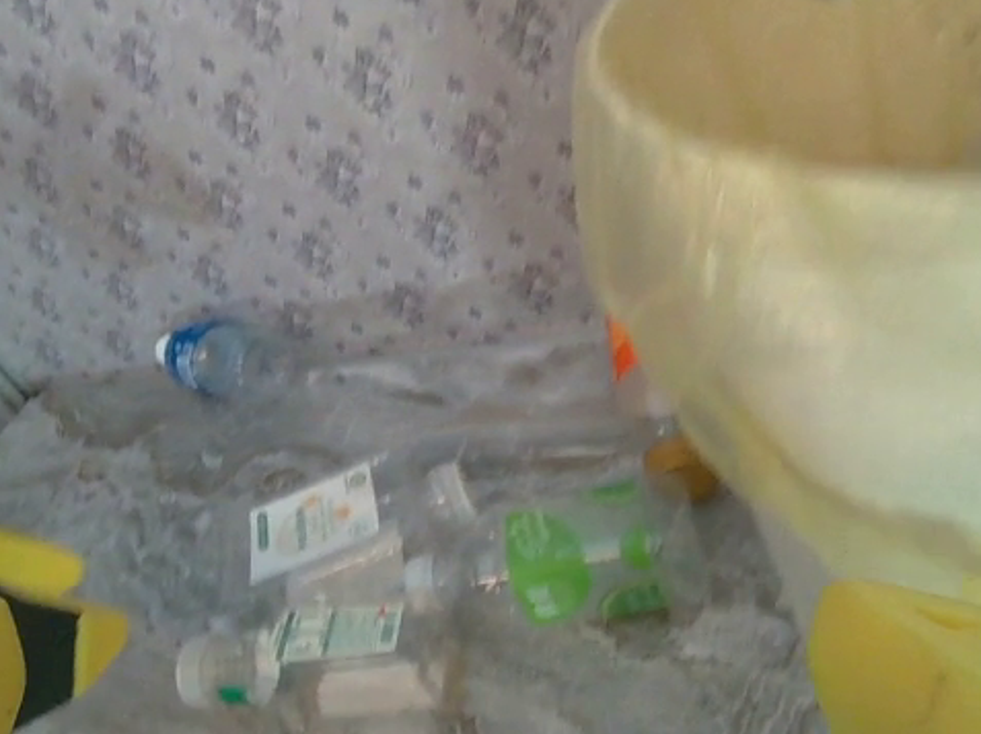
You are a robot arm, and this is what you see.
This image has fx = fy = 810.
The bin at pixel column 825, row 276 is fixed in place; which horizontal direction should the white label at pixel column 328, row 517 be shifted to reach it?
Right
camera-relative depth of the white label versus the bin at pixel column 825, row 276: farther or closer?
Farther
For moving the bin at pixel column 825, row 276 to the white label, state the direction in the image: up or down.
Down
